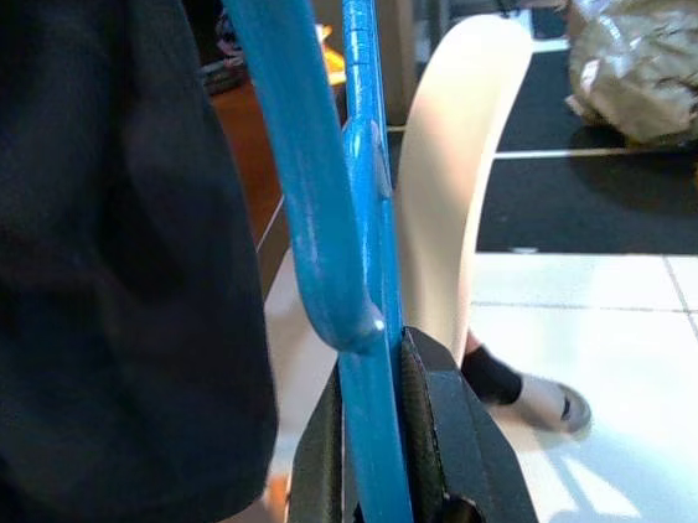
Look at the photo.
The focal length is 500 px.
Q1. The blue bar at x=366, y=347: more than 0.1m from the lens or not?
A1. no

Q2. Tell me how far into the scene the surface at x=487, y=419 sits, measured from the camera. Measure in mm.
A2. around 76mm

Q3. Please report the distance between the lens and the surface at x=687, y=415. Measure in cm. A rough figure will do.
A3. around 92cm

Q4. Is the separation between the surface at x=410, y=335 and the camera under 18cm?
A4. yes

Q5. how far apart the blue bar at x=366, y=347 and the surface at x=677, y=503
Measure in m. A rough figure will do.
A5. around 0.99m

